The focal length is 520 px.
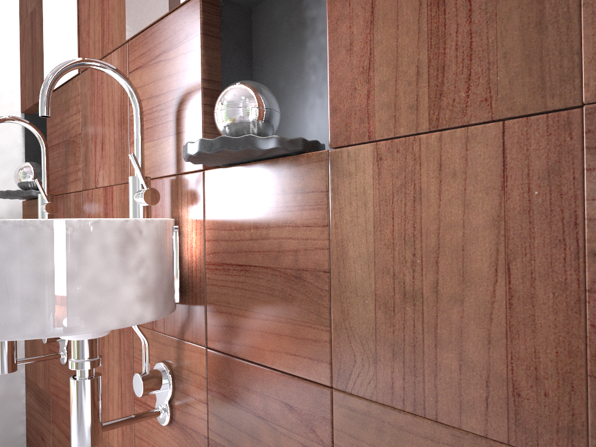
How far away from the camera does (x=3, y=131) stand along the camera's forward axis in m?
1.83

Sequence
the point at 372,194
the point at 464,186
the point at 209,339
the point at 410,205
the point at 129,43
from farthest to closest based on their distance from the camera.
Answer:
the point at 129,43, the point at 209,339, the point at 372,194, the point at 410,205, the point at 464,186

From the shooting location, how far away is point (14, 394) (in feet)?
6.06

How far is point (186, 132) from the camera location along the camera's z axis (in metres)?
0.97

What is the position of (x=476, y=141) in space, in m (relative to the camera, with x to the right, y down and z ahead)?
(0.18, -0.08, 0.52)

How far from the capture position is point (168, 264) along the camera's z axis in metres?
0.89

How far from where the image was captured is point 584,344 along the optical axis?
45 centimetres

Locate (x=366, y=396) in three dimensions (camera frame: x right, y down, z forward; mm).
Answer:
(85, 215, 640)

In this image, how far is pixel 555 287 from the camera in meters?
0.47

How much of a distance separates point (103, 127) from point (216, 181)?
21.1 inches

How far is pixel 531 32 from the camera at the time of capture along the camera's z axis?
0.48m

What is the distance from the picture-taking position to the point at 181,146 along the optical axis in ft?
3.22

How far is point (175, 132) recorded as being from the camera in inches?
39.4

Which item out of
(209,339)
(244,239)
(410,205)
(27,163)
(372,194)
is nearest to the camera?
(410,205)

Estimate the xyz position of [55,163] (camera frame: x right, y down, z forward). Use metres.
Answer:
(-0.74, -0.18, 1.57)

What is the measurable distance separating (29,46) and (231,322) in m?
1.45

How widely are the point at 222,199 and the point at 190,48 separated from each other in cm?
30

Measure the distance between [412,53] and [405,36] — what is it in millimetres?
24

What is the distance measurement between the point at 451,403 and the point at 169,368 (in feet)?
2.10

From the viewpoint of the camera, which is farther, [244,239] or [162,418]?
[162,418]

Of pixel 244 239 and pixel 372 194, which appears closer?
pixel 372 194

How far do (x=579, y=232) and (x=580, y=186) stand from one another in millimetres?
40

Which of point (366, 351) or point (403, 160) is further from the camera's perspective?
point (366, 351)
